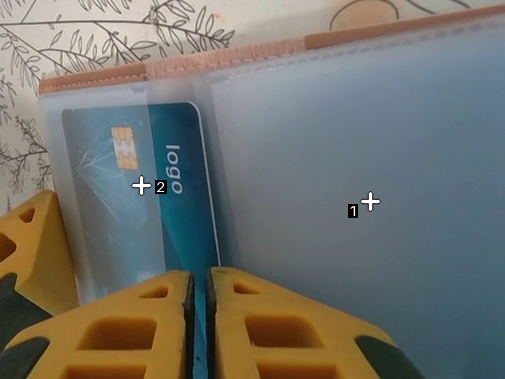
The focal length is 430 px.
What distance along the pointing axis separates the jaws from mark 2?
21 mm.
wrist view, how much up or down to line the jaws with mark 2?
Up by 14 mm.
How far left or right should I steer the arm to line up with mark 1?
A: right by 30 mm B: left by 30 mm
A
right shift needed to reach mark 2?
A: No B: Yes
A
